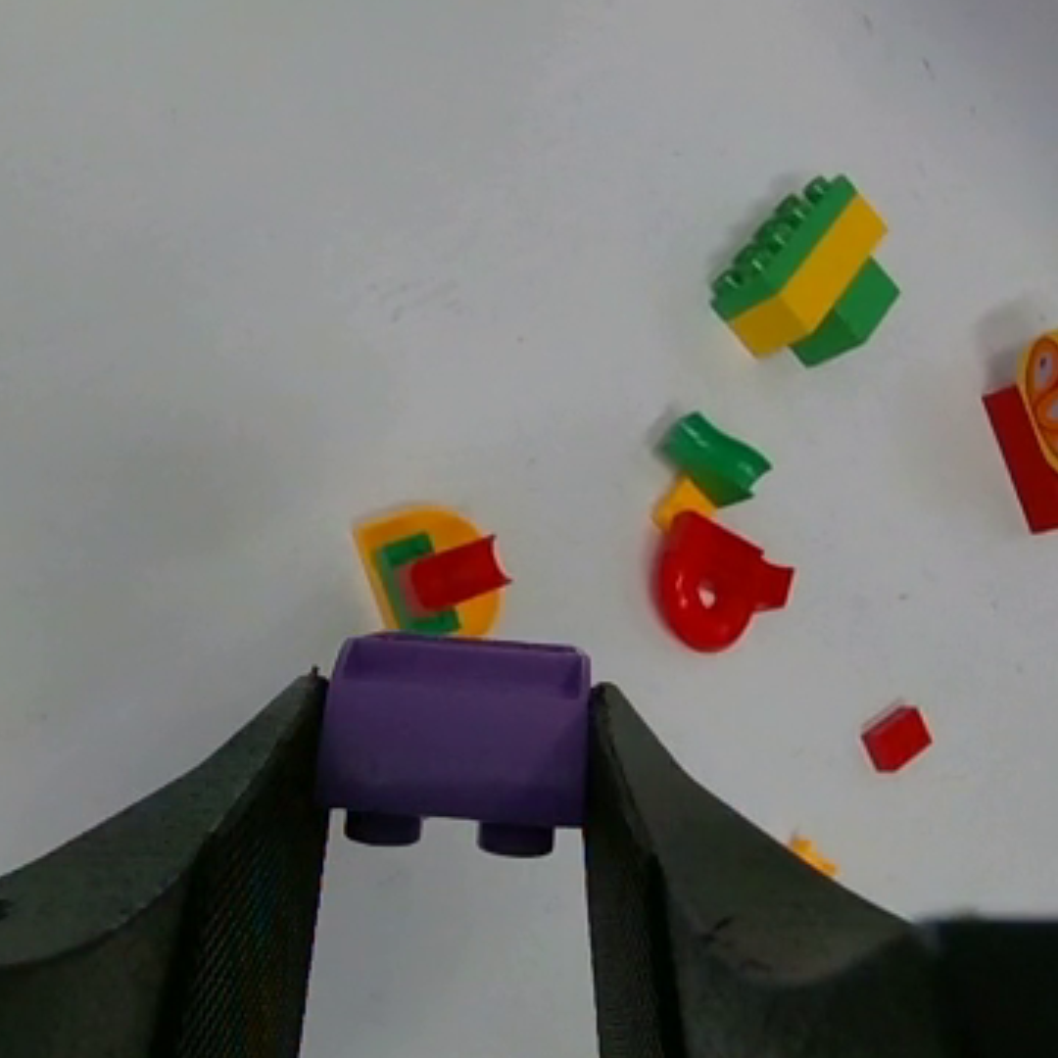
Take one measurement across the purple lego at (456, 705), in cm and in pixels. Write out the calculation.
Physical size ≈ 2.0 cm
Opposite edges: (448, 815), (462, 639)
Apparent size = √((462 - 448)² + (815 - 639)²) = 177 px
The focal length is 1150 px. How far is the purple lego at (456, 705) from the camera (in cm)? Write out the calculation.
Distance from the camera = focal length × physical size / apparent size = 1150 × 2.0 / 177 = 13.0 cm
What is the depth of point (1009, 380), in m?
0.50
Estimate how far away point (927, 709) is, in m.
0.45
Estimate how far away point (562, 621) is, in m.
0.38
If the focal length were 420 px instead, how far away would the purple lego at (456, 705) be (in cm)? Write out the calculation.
Distance from the camera = focal length × physical size / apparent size = 420 × 2.0 / 177 = 4.7 cm
